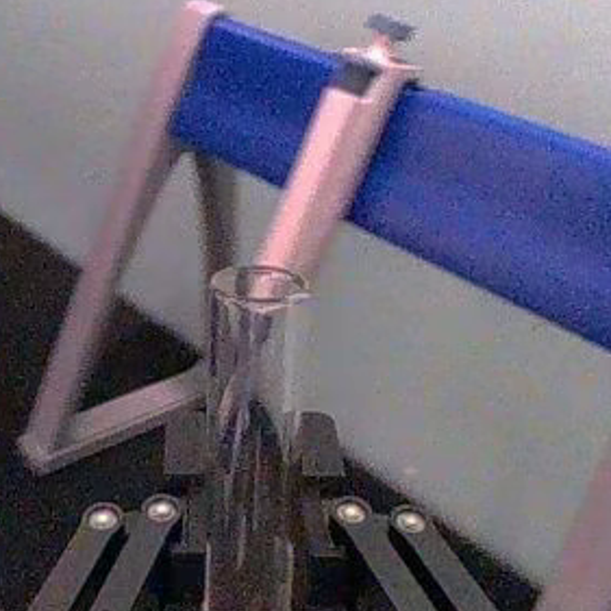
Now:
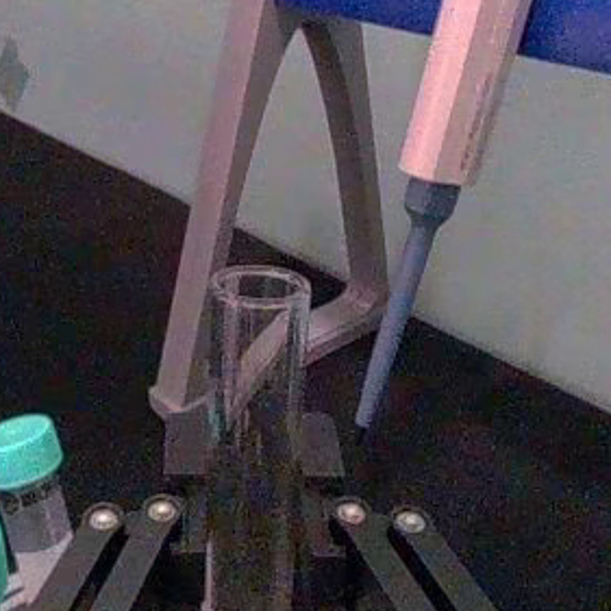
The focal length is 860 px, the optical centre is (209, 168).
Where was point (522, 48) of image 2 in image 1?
[351, 216]
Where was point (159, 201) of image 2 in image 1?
[52, 261]
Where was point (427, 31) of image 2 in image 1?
[281, 185]
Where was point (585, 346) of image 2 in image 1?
[388, 436]
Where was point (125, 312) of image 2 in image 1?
[5, 364]
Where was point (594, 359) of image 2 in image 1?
[393, 447]
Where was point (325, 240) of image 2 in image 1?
[189, 317]
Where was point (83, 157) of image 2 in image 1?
out of view
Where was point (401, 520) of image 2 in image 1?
on the gripper
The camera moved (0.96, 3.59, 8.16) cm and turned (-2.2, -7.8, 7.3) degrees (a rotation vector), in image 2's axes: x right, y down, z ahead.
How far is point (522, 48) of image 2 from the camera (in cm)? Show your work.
Same point in image 1: (351, 216)
Lens distortion: small
With the camera's turn undone = (351, 216) rotated by (2.2, 7.8, -7.3) degrees = (477, 157)
Disparity in y = 157 - 48 = 109 px
Pixels from centre = 157 - 168 = -11 px
Depth = (focal length * move down - pixels from centre * move ahead) / disparity = (860 * 3.59 - (-11) * 8.16) / 109 = (3087.4 - (-89.76)) / 109 = 3177.16 / 109 = 29.1 cm
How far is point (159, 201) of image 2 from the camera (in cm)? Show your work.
Same point in image 1: (52, 261)
Lens distortion: small
With the camera's turn undone = (52, 261) rotated by (2.2, 7.8, -7.3) degrees = (182, 238)
Disparity in y = 238 - 201 = 37 px
Pixels from centre = 238 - 168 = 70 px
Depth = (focal length * move down - pixels from centre * move ahead) / disparity = (860 * 3.59 - 70 * 8.16) / 37 = (3087.4 - 571.2) / 37 = 2516.2 / 37 = 68.0 cm
